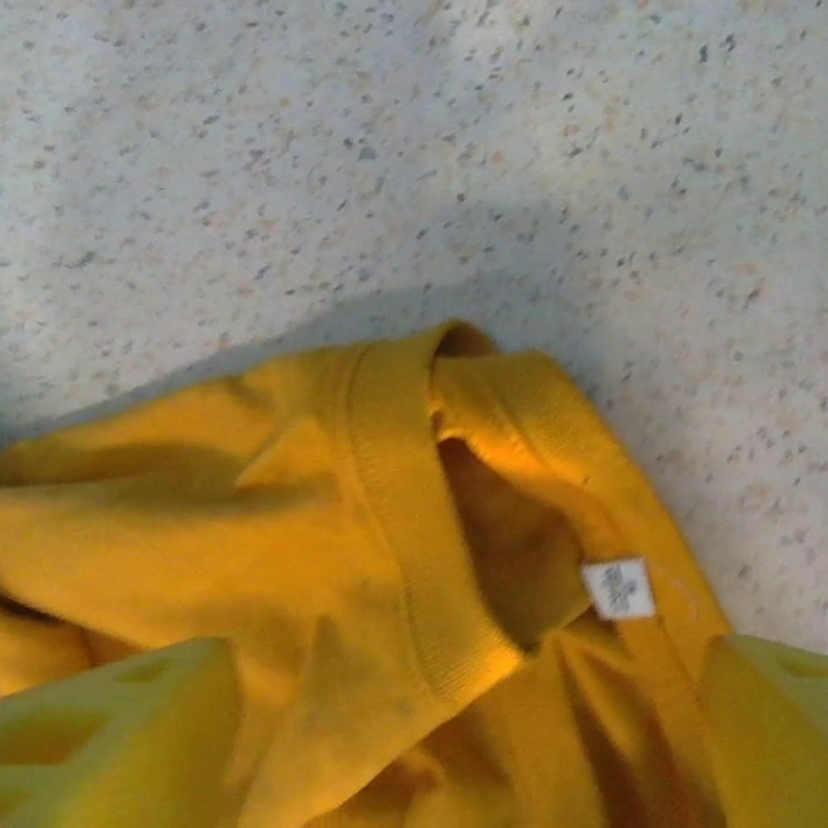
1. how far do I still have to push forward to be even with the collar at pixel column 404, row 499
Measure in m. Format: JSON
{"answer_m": 0.064}
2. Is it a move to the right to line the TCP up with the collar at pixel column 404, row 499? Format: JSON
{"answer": false}
